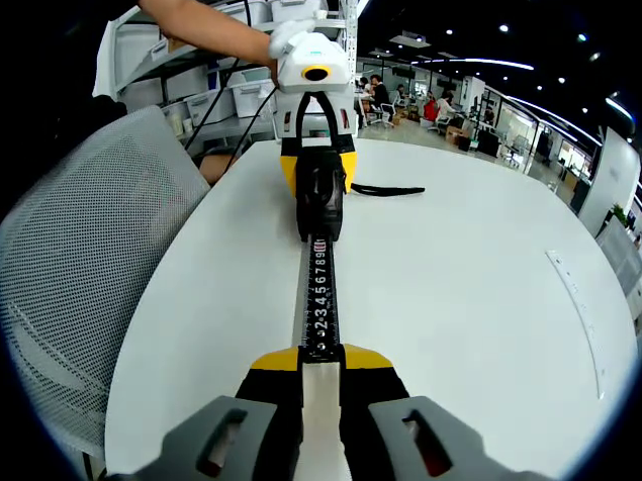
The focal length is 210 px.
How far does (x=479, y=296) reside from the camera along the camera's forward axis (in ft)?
0.549

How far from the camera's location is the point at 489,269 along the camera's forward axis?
0.193m

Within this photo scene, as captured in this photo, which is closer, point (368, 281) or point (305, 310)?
point (305, 310)

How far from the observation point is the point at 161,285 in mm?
177

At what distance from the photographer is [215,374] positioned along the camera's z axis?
12.0 centimetres

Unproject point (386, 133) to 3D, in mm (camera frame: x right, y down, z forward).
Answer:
(1140, -1879, 3301)

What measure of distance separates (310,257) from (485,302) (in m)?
0.181

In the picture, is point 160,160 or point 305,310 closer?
point 305,310

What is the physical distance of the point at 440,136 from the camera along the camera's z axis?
3630 mm

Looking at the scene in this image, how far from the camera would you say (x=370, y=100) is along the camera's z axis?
3.300 m

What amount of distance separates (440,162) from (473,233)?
29.1cm

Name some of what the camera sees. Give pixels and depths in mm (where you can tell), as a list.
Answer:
- grey mesh chair [68,301]
- case [318,195]: 196 mm
- blade [321,301]: 145 mm

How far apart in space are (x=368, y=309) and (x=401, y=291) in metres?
0.037

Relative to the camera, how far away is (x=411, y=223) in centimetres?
25.3

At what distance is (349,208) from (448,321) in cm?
18.1

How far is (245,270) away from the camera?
19.7 cm

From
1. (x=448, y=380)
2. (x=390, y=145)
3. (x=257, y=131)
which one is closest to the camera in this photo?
(x=448, y=380)

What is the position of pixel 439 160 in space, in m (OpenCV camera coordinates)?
(0.300, -0.208, 0.460)
